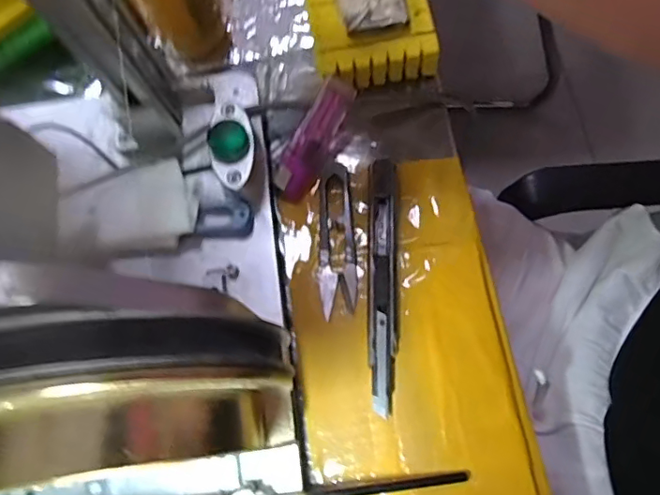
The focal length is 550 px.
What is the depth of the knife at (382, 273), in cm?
33.0
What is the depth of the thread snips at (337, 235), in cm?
34.1
